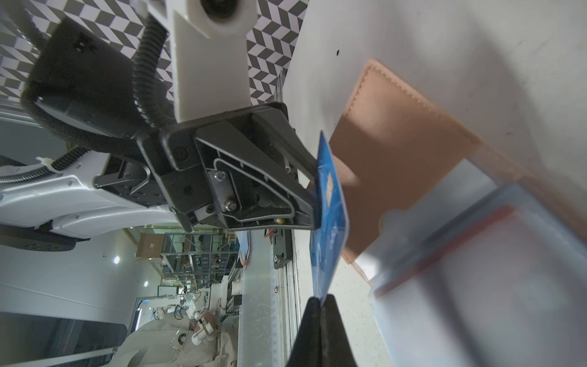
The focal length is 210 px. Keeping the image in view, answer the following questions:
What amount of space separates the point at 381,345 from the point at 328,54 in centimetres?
25.5

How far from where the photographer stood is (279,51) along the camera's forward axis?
404 millimetres

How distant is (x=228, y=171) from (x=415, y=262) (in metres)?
0.118

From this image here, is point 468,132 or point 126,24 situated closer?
point 468,132

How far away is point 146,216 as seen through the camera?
0.253m

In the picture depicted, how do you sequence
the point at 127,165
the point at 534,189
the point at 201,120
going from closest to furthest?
the point at 534,189
the point at 201,120
the point at 127,165

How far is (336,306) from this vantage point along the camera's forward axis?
83 mm

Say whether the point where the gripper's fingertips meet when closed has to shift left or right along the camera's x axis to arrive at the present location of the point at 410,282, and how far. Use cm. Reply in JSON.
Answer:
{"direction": "right", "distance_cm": 5.9}

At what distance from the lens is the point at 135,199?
226mm

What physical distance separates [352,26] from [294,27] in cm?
22.8

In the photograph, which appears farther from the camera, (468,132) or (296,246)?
(296,246)

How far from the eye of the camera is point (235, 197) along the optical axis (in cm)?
13.6

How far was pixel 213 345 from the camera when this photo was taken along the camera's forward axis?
0.874m

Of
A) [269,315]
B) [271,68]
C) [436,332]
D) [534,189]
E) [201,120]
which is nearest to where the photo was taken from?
[534,189]

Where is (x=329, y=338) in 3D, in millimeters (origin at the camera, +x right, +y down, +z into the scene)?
(9, 46, 68)

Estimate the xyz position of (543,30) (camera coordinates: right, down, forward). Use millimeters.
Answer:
(90, -55, 76)

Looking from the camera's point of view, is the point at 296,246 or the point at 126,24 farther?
the point at 126,24

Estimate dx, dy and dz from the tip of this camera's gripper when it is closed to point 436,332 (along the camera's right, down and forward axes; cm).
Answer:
(6.4, 1.4, 0.3)

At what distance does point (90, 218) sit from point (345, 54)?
34.7 centimetres

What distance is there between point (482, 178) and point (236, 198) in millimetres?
131

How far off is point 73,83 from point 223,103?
9.5cm

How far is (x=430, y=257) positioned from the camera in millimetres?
104

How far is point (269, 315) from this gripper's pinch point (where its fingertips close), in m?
0.280

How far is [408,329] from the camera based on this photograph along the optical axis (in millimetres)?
112

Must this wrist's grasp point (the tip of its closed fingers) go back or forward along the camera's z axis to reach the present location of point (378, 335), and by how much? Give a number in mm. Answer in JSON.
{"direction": "forward", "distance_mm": 37}

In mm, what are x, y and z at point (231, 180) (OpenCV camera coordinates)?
(-45, -5, 132)

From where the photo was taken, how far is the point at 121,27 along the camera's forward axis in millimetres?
350
